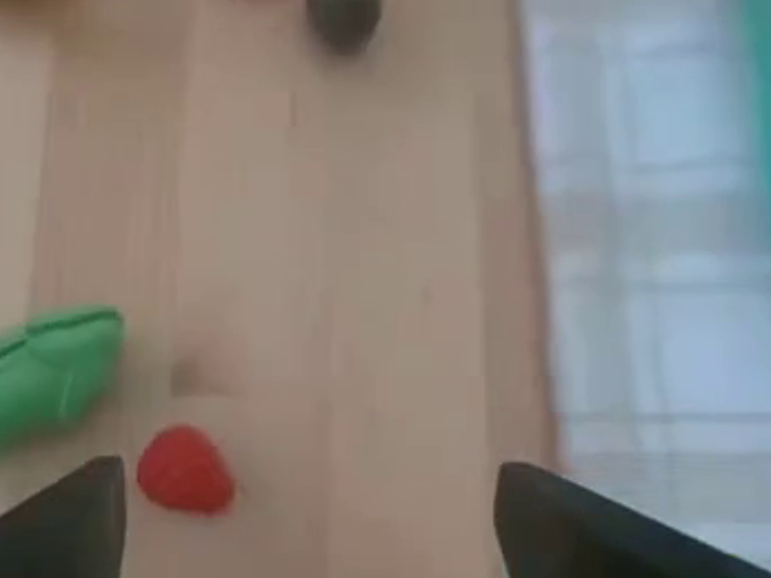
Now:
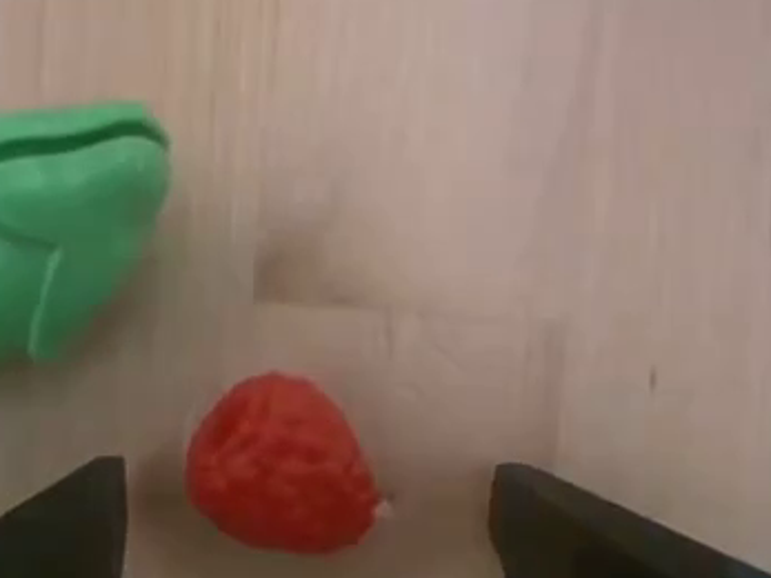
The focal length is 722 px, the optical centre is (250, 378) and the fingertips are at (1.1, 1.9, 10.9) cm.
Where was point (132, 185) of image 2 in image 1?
[105, 340]
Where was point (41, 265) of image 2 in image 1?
[64, 376]
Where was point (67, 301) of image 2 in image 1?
[77, 391]
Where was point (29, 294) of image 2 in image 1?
[59, 389]
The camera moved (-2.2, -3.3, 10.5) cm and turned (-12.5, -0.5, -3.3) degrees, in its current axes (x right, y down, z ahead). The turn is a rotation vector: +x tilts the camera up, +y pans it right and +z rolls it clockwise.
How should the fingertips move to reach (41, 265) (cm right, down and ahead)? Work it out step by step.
In image 1: (64, 376)
Lens distortion: small
With the camera's turn undone = (64, 376) rotated by (12.5, 0.5, 3.3) degrees = (71, 205)
Parallax in y = 205 − 265 = -60 px
Pixels from centre = 205 − 378 = -173 px
Depth = (focal length × move down − pixels from centre × move ahead) / parallax = (722 × (-3.3) − (-173) × 10.5) / (-60) = (-2382.6 − (-1816.5)) / (-60) = -566.1 / (-60) = 9.4 cm
Right of the camera = (x − centre x) × depth / focal length = (41 − 250) × 9.4 / 722 = -2.7 cm
Down from the camera = (y − centre y) × depth / focal length = (265 − 378) × 9.4 / 722 = -1.5 cm
From the fingertips = (right, down, depth) − fingertips = (-2.7, -1.5, 9.4) − (1.1, 1.9, 10.9) = (-3.8, -3.4, -1.5) cm
Between the fingers? no
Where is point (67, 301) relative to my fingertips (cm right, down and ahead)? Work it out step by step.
In image 1: (77, 391)
Lens distortion: small
With the camera's turn undone = (77, 391) rotated by (12.5, 0.5, 3.3) degrees = (84, 222)
Parallax in y = 222 − 301 = -79 px
Pixels from centre = 222 − 378 = -156 px
Depth = (focal length × move down − pixels from centre × move ahead) / parallax = (722 × (-3.3) − (-156) × 10.5) / (-79) = (-2382.6 − (-1638)) / (-79) = -744.6 / (-79) = 9.4 cm
Right of the camera = (x − centre x) × depth / focal length = (67 − 250) × 9.4 / 722 = -2.4 cm
Down from the camera = (y − centre y) × depth / focal length = (301 − 378) × 9.4 / 722 = -1.0 cm
From the fingertips = (right, down, depth) − fingertips = (-2.4, -1.0, 9.4) − (1.1, 1.9, 10.9) = (-3.5, -2.9, -1.5) cm
Between the fingers? no
